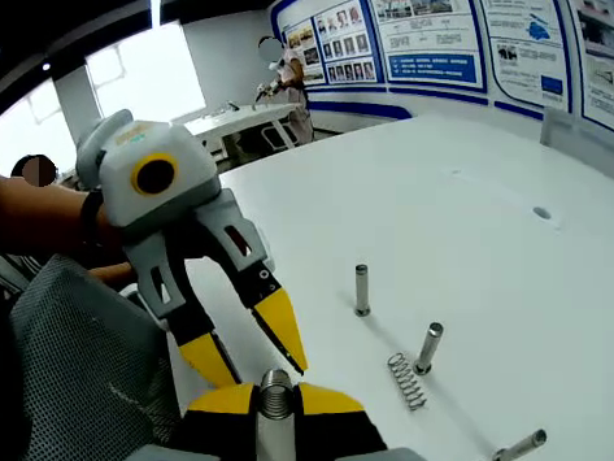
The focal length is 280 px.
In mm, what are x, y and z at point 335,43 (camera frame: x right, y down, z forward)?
(429, -2401, 2906)

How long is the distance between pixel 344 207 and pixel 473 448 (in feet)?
1.296

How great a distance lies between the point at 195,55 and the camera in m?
3.480

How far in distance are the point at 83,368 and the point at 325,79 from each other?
4.096m

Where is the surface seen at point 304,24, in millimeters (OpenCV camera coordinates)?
(59, -3013, 3151)

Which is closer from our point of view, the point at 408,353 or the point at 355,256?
the point at 408,353

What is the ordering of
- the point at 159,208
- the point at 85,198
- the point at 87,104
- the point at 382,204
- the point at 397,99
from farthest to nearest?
the point at 87,104 → the point at 397,99 → the point at 382,204 → the point at 85,198 → the point at 159,208

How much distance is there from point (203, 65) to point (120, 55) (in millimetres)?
1418

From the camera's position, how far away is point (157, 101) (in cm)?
354.1

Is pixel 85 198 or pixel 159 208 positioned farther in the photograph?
pixel 85 198

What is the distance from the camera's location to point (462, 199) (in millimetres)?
426

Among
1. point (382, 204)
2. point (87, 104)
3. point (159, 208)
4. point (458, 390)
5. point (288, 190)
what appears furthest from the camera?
point (87, 104)

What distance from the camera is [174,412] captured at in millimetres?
210

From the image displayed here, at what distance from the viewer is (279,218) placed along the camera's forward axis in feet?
1.526

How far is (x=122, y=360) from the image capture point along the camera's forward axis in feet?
0.692

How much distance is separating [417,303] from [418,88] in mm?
2687

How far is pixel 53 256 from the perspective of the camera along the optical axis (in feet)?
0.648

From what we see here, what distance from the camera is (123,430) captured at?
0.146m

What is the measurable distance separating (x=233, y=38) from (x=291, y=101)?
8.241ft

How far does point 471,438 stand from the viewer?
13.5cm

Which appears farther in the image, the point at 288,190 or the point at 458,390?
the point at 288,190

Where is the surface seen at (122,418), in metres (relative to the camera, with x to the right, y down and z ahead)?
(-0.158, 0.163, 0.155)

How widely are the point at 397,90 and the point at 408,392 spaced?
2.976 m
